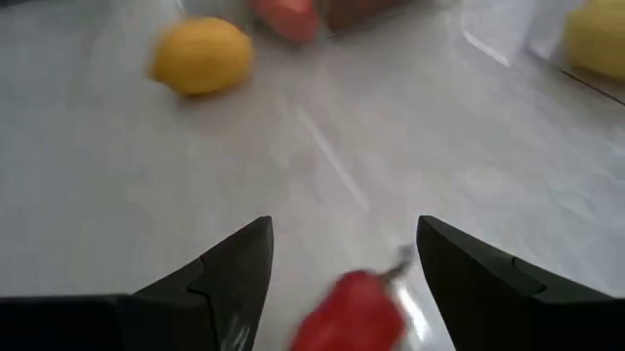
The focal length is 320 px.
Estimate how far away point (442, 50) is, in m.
0.256
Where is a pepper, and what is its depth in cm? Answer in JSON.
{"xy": [354, 323], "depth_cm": 14.2}
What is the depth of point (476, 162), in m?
0.197
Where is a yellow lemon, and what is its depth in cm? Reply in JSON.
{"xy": [205, 53], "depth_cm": 23.0}
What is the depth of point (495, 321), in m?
0.068
